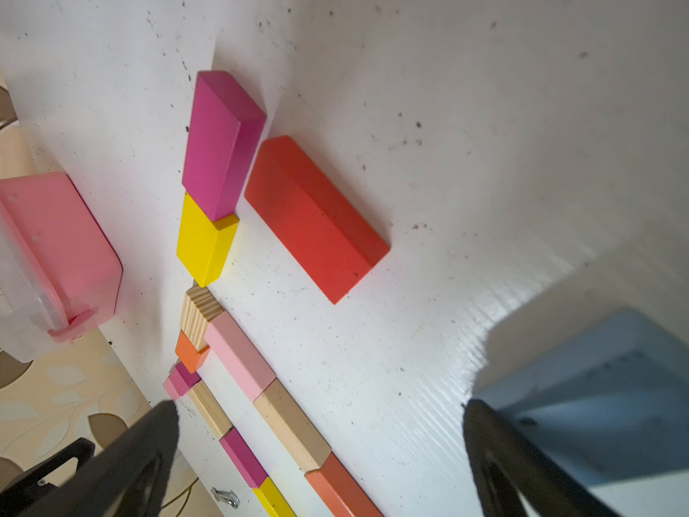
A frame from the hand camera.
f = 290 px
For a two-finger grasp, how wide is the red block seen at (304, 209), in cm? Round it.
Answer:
Around 3 cm, I'd say.
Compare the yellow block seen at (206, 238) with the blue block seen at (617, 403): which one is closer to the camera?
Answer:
The blue block is in front.
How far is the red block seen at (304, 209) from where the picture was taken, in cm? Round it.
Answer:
Roughly 11 cm.
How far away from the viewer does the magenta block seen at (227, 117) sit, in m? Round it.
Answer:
Roughly 0.12 m.
